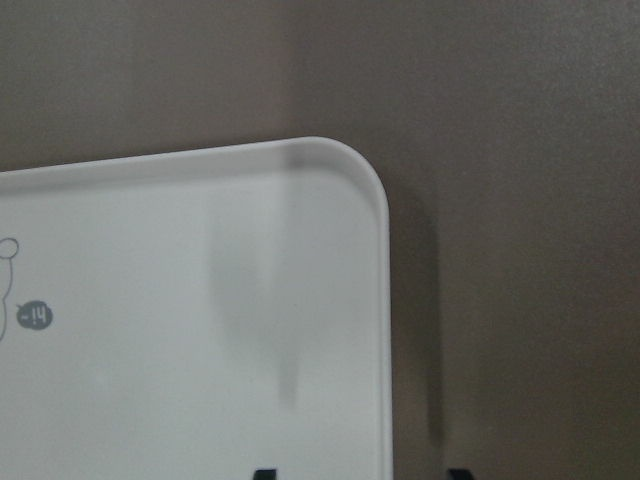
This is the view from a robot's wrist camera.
Please report the distance between the lens and the point at (545, 15). Use millimeters.
176

which is nearer, the point at (427, 456) or the point at (142, 461)
point at (427, 456)

Tell me how far into the scene the point at (264, 272) sits, measured from the camera. Use millimeters.
210

How far off is the point at (441, 86) from whoever took this picture? Use millimeters.
188

please estimate depth for the point at (46, 193)
Use millimeters.
260

Q: distance between the point at (441, 86) and the point at (46, 193)? Use millimeters.
219

